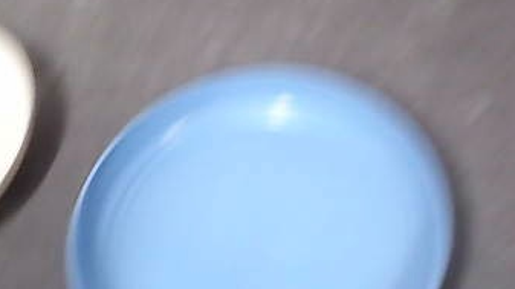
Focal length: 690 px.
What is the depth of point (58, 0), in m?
0.525
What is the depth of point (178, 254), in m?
0.388
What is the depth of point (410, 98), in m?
0.399
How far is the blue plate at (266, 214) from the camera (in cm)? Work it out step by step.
Physical span ~ 20.1 cm
Edges: (74, 212), (449, 259)
Span in the image = sqrt((449 - 74)**2 + (259 - 212)**2) = 378 px
Distance from the camera = focal length * physical span / span in the image = 690 * 20.1 / 378 = 36.7 cm
